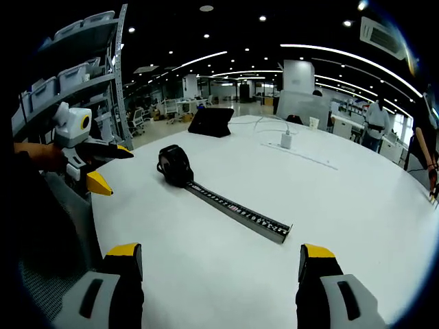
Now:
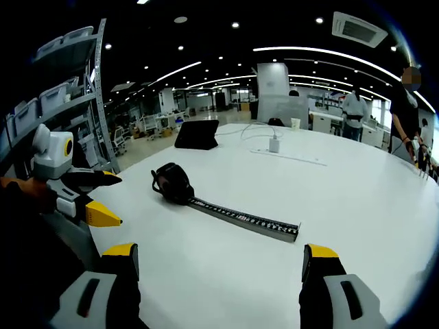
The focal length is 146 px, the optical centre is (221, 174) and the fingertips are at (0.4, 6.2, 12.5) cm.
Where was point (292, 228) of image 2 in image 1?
[283, 228]
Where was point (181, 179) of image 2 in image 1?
[181, 162]
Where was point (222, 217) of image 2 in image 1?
[215, 205]
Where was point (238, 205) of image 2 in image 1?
[233, 196]
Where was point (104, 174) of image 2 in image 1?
[117, 148]
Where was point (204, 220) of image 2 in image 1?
[198, 205]
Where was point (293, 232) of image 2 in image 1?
[282, 233]
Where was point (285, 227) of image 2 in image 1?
[276, 226]
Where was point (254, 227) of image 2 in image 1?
[244, 220]
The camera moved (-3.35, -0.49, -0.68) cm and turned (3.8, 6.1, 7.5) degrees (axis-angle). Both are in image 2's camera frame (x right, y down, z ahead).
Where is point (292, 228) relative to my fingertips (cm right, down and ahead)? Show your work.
Match in image 1: (283, 228)
Lens distortion: too large to triangulate
Depth: about 20.6 cm
Right of the camera: about 11.7 cm
Down from the camera: about 8.9 cm
Offset = (right, down, depth) - fingertips = (11.7, 8.9, 20.6) - (0.4, 6.2, 12.5) = (11.3, 2.7, 8.1) cm
Would closing now pinch that exact spot? no
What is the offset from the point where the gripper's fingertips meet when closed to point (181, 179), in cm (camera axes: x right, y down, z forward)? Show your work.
Match in image 1: (181, 162)
Lens distortion: small
Corrected for the turn = (181, 162) rotated by (-3.8, -6.1, -7.5) degrees = (163, 178)
Disparity in x = 163 - 181 = -18 px
Pixels from centre = 163 - 221 = -58 px
Depth = (focal length * move right - pixels from centre * move ahead) / disparity = (146 * (-3.35) - (-58) * (-0.68)) / (-18) = (-489.1 - 39.44) / (-18) = -528.54 / (-18) = 29.4 cm
Right of the camera: about -8.2 cm
Down from the camera: about 1.2 cm
Offset = (right, down, depth) - fingertips = (-8.2, 1.2, 29.4) - (0.4, 6.2, 12.5) = (-8.6, -5.0, 16.9) cm
Would closing now pinch that exact spot? no
